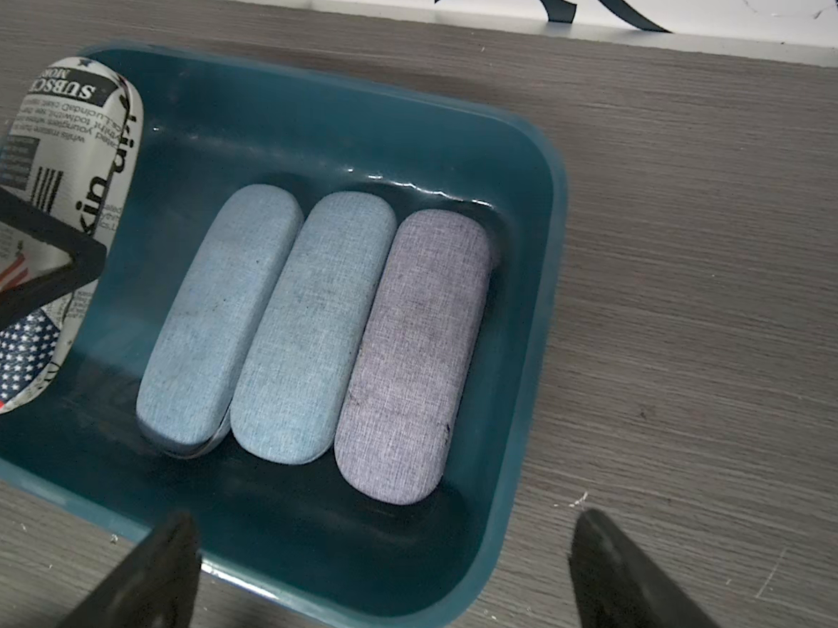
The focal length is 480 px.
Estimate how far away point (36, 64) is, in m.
0.459
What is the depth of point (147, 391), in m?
0.272
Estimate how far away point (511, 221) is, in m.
0.305
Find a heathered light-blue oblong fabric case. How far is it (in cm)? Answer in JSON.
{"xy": [214, 316], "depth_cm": 28.1}
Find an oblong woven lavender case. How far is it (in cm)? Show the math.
Pixel: (411, 352)
Opposite edges: (361, 342), (468, 369)
Span in the image = sqrt((468 - 361)^2 + (369 - 342)^2) = 110 px
True span: about 5.8 cm
Depth = focal length * true span / span in the image = 480 * 5.8 / 110 = 25.3 cm
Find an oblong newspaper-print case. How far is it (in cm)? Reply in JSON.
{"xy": [75, 139], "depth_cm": 23.6}
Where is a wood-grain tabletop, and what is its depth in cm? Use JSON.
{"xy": [769, 273], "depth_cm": 29.4}
